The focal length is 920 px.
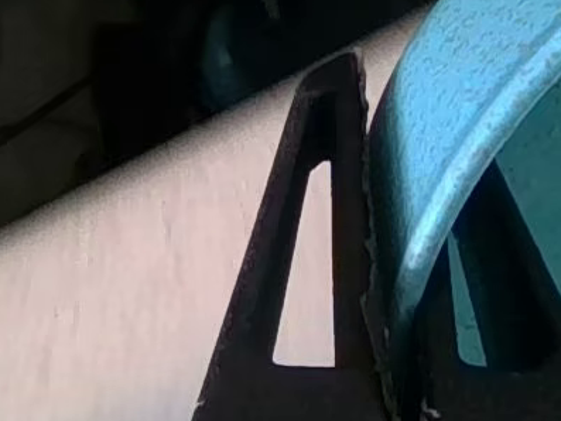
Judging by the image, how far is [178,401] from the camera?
0.324m

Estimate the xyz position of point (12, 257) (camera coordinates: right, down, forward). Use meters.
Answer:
(-0.088, 0.015, 0.304)

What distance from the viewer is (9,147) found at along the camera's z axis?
0.297 metres

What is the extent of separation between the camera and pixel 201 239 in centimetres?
31.2

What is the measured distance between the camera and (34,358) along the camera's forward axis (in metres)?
0.313

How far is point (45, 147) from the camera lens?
298 mm

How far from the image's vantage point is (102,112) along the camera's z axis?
30.0 cm

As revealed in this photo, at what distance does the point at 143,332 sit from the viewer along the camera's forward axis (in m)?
0.315

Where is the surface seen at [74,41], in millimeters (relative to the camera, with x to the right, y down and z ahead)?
(-67, -55, 294)

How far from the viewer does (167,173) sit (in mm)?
306

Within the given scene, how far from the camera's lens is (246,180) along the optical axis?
0.316m

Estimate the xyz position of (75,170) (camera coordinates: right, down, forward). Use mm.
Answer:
(-67, -14, 302)
